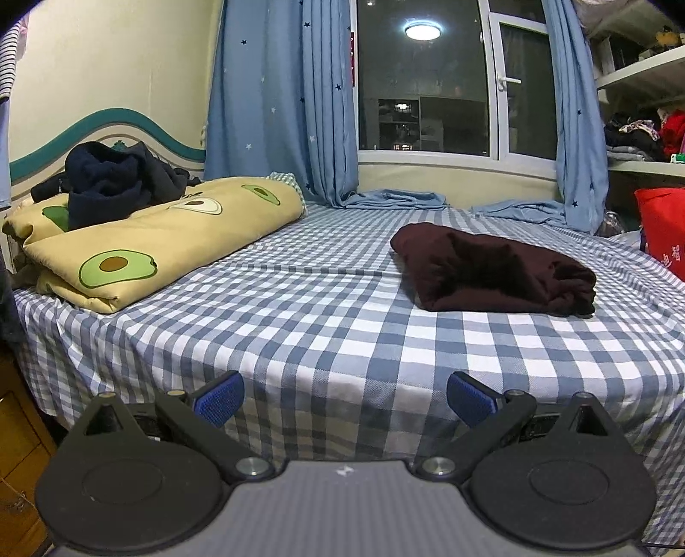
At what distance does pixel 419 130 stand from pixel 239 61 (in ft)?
3.795

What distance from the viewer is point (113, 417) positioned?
73 millimetres

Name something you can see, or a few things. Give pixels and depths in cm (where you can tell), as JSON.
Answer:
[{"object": "dark window", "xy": [422, 82]}, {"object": "dark navy garment", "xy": [115, 180], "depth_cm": 57.0}, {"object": "bed", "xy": [325, 325], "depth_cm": 36.4}, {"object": "headboard", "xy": [108, 124], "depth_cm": 93.7}]

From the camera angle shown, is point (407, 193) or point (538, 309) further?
point (407, 193)

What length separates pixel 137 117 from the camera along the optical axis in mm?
1092

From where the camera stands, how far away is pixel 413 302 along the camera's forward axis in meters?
0.425

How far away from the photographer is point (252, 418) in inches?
11.97

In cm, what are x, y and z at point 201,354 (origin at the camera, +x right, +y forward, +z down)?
(-15.7, 31.1, 6.2)

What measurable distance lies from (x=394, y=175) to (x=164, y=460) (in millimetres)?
1741

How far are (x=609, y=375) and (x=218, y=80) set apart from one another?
7.036 ft

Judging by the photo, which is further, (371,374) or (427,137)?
(427,137)

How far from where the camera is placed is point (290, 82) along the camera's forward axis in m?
1.405

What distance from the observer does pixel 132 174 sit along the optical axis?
0.625 m

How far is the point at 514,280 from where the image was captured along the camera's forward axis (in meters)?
0.380

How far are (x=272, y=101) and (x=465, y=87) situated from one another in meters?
1.105

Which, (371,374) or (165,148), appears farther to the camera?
(165,148)

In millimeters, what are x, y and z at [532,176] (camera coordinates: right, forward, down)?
(1012, 1444, -662)

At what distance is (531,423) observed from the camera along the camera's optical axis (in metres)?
0.083
